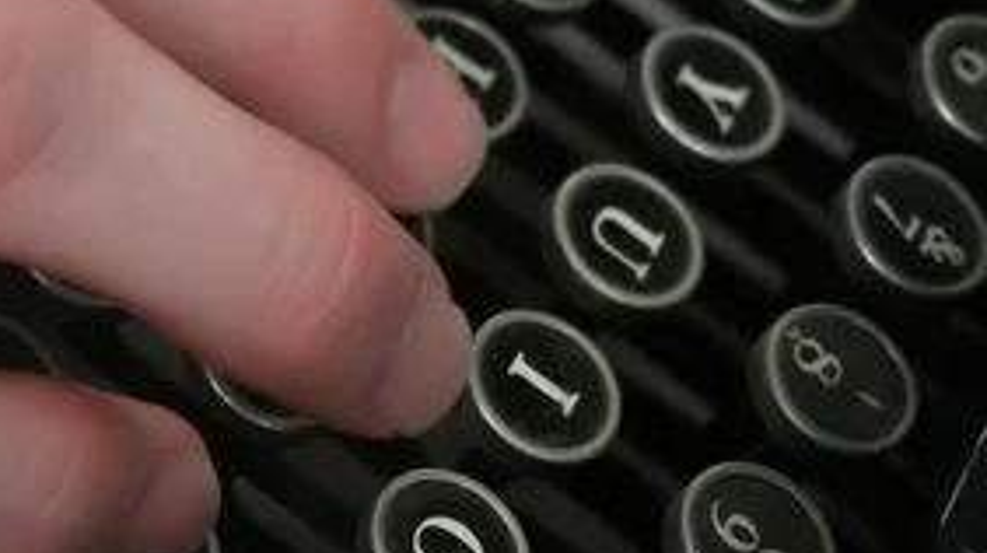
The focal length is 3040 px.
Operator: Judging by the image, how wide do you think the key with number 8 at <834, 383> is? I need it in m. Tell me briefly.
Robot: Edge to edge, the key with number 8 at <834, 383> spans 0.015 meters.
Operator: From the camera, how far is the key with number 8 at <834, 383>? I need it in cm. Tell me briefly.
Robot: The z-distance from the camera to the key with number 8 at <834, 383> is 25.7 centimeters.
